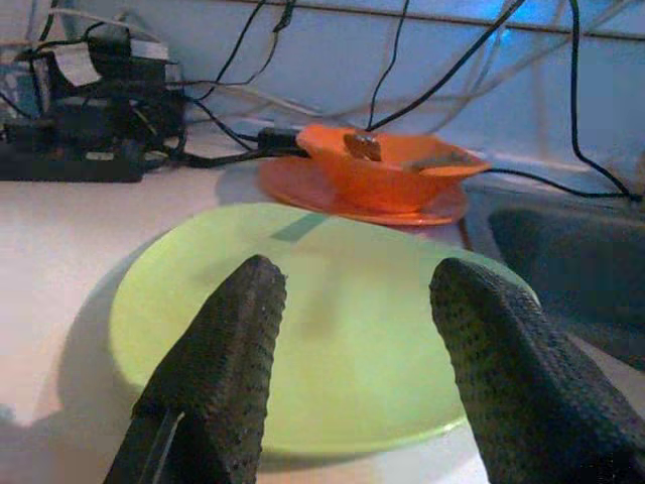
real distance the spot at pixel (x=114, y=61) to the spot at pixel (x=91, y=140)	199 mm
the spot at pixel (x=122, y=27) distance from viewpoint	588 mm
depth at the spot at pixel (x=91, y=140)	395 mm
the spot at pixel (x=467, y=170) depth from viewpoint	353 mm
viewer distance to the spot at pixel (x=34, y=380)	183 mm
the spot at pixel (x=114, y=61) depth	528 mm
